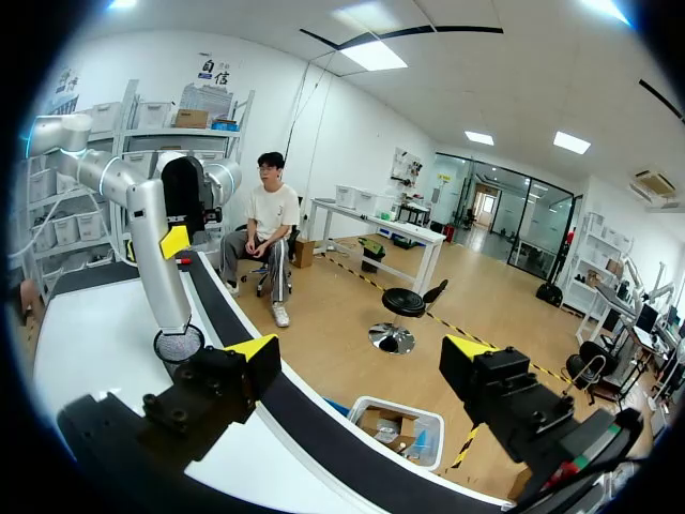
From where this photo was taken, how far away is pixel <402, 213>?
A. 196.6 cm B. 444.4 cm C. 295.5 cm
B

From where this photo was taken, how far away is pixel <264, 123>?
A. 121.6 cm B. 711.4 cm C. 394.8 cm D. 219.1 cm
D

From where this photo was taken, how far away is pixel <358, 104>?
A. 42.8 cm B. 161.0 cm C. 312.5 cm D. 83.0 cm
C

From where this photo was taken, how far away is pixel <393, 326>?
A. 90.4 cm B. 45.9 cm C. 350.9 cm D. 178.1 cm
D

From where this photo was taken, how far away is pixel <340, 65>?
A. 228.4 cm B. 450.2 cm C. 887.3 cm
A

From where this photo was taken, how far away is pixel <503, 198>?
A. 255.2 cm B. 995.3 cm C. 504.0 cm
C

